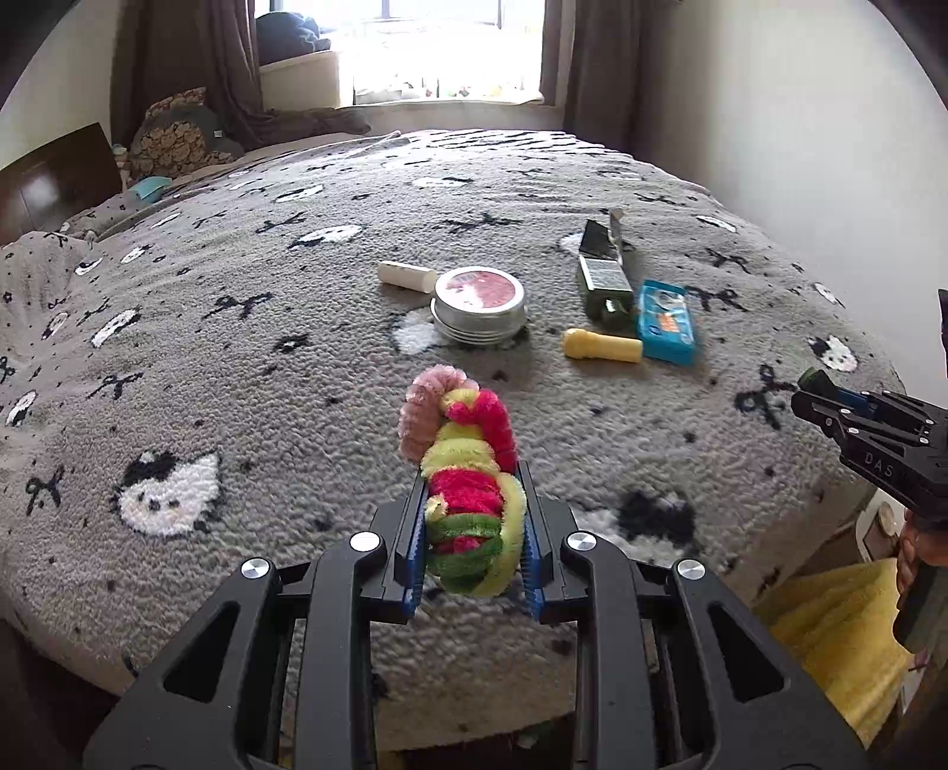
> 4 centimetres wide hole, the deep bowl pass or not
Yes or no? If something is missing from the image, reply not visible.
not visible
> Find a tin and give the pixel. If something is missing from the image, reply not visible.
(480, 304)
